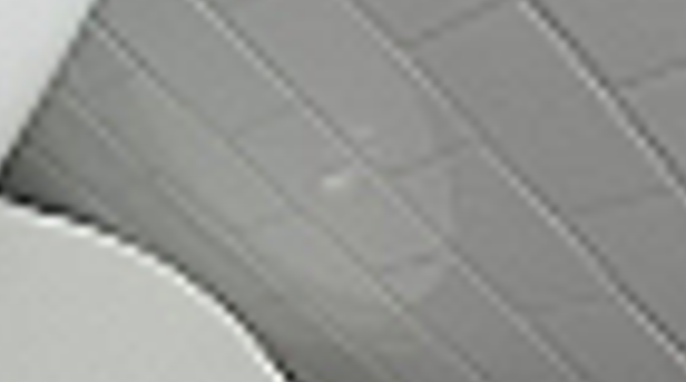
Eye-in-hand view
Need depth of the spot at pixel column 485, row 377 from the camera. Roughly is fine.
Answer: The spot at pixel column 485, row 377 sits about 28 inches away.
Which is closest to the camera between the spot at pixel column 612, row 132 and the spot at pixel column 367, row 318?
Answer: Going with the spot at pixel column 612, row 132.
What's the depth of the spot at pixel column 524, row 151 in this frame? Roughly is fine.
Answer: The camera is 20 inches from the spot at pixel column 524, row 151.
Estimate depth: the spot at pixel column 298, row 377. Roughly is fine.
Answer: 32 inches or so.
